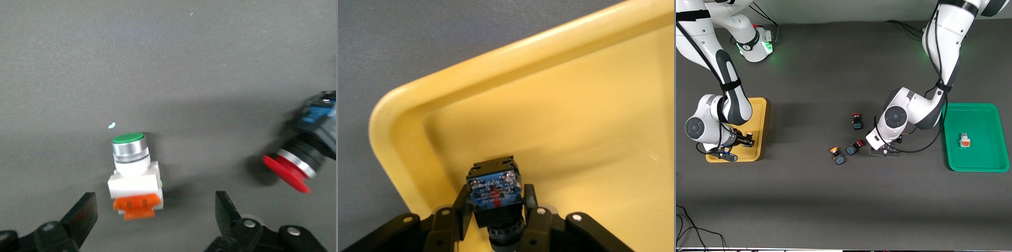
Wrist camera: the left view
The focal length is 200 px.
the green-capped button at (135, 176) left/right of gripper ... left
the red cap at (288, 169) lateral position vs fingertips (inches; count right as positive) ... 3.9
